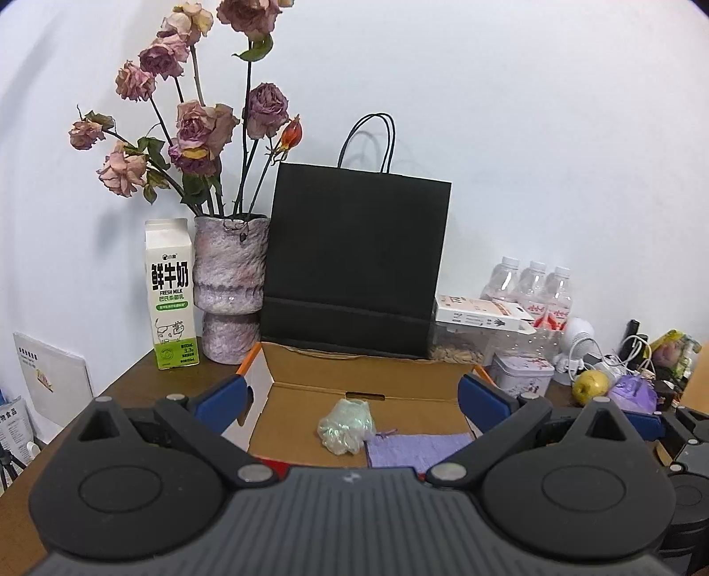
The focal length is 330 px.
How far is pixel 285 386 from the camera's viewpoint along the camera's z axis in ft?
1.564

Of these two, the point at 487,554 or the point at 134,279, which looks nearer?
the point at 487,554

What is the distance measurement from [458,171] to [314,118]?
0.270 m

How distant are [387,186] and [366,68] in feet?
0.842

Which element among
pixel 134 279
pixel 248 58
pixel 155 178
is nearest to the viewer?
pixel 248 58

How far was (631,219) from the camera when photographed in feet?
1.756

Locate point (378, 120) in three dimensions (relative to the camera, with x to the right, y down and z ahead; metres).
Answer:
(0.044, -0.305, 0.519)

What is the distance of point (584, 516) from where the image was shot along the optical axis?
1.47 inches

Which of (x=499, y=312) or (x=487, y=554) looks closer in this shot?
(x=487, y=554)

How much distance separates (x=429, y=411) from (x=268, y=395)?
0.237 m

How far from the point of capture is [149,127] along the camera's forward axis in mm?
518

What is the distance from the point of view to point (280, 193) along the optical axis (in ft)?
1.498

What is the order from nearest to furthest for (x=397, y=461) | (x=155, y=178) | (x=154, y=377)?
(x=397, y=461) → (x=155, y=178) → (x=154, y=377)

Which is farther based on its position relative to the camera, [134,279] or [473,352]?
[134,279]

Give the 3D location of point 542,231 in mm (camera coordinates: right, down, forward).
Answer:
(368, -124, 558)

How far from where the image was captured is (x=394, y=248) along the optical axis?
46.4cm

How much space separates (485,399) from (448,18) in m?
0.679

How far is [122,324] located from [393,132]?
71.0 centimetres

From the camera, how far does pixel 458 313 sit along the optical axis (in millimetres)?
462

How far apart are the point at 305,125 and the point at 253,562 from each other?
0.597m

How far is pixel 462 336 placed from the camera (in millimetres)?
503

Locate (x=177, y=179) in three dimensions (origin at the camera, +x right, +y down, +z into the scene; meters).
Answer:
(-0.279, -0.185, 0.451)

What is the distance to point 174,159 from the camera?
0.347 m
